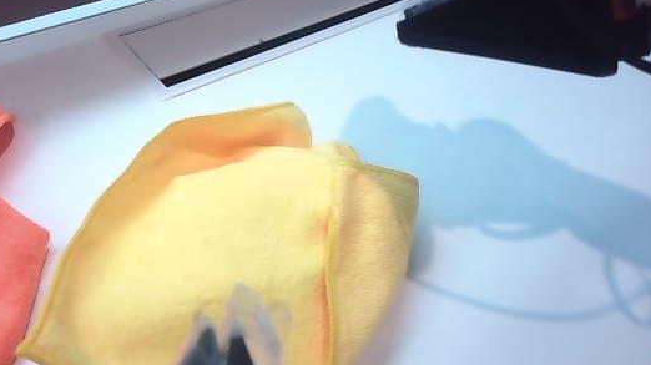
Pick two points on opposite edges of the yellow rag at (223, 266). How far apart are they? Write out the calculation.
Physical size ~ 17.1 cm
Edges: (99, 197), (361, 344)
Size in pixels = sqrt((361 - 99)**2 + (344 - 197)**2) = 300 px
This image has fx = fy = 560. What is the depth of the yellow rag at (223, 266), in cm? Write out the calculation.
Depth = focal length * physical size / size in pixels = 560 * 17.1 / 300 = 31.9 cm
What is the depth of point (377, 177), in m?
0.352
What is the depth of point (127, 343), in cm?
29.0
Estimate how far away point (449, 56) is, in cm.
59.6
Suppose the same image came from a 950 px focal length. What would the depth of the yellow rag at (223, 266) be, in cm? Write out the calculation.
Depth = focal length * physical size / size in pixels = 950 * 17.1 / 300 = 54.2 cm
